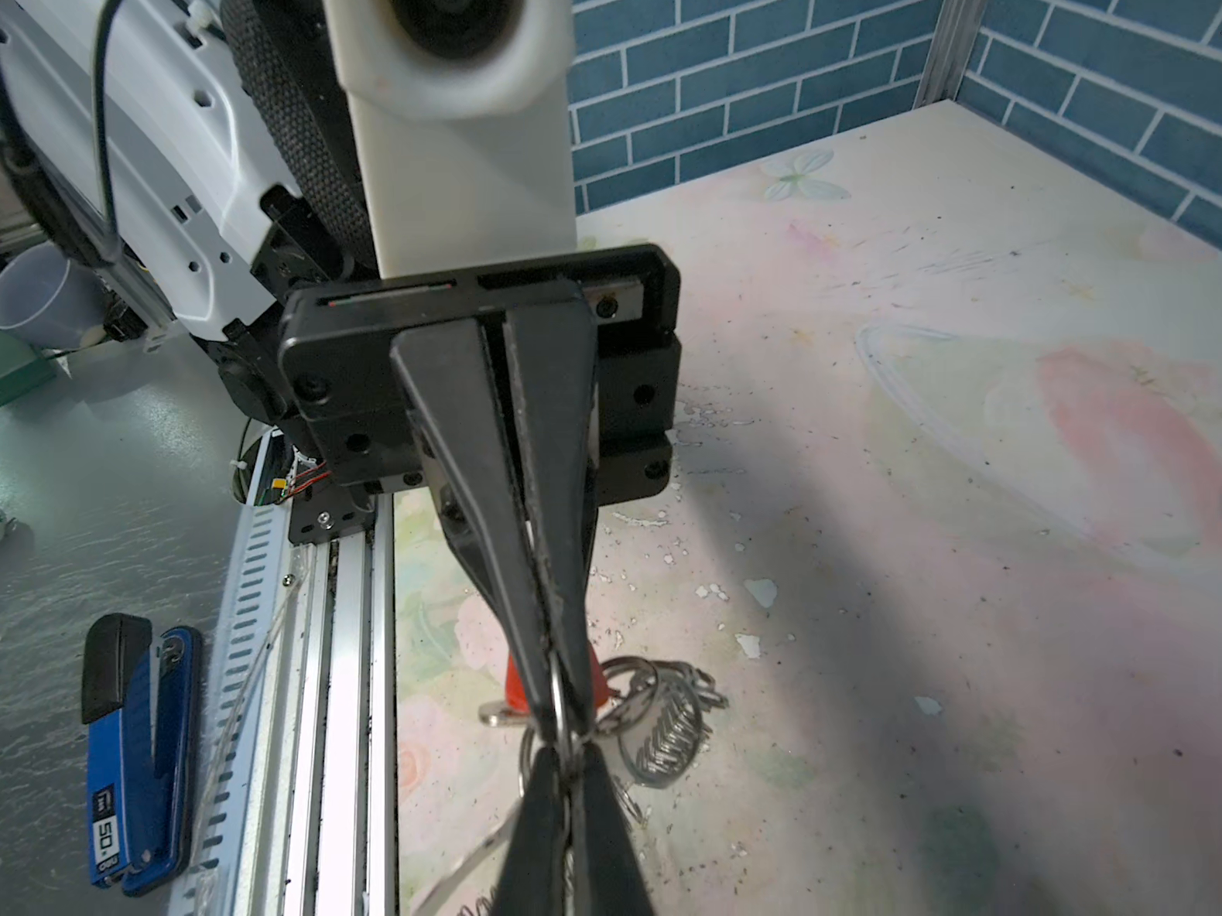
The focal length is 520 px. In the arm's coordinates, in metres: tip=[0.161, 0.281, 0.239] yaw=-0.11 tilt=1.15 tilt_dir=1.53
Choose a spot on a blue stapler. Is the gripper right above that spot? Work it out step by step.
Blue stapler: at (139, 678)
Going straight down, the gripper lands at: (630, 867)
Gap right in the image ≈ -0.313 m
Gap up in the image ≈ 0.093 m
Image right, in the arm's axes = (cos(yaw), sin(yaw)) = (cos(-0.11), sin(-0.11)) = (0.994, -0.110)
Image up, in the arm's axes = (-sin(yaw), cos(yaw)) = (0.110, 0.994)
Move = gap right × image right + gap up × image up = -0.313 × (0.994, -0.110) + 0.093 × (0.110, 0.994) = (-0.301, 0.127) m
Goal = tip + move = (0.161, 0.281) + (-0.301, 0.127) = (-0.140, 0.408) m
Length of the move = √((-0.301)² + 0.127²) = 0.327 m
Lined up (within 0.02 m)? 0.327 ≥ 0.02, so no
